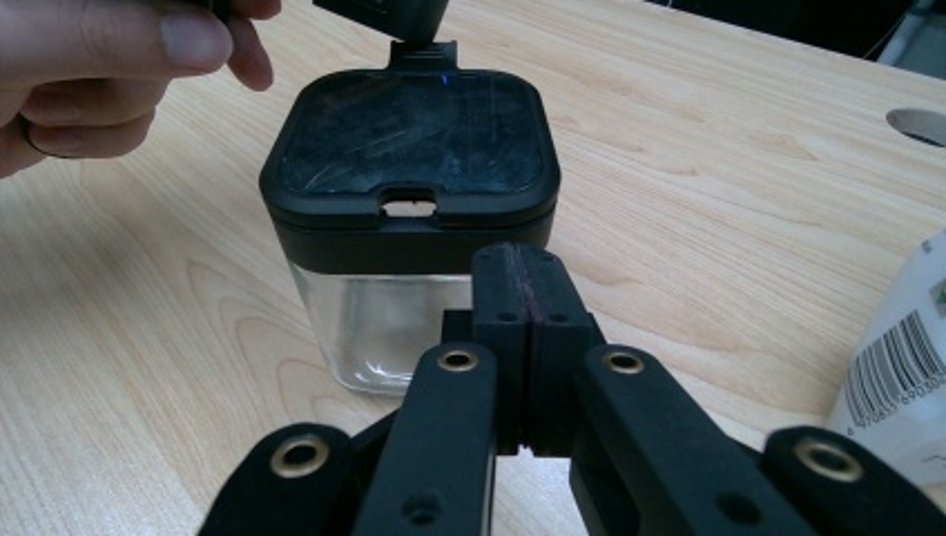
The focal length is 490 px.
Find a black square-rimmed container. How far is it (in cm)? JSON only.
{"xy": [409, 177], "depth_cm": 11.5}
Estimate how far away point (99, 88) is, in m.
0.150
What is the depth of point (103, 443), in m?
0.159
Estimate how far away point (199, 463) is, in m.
0.155
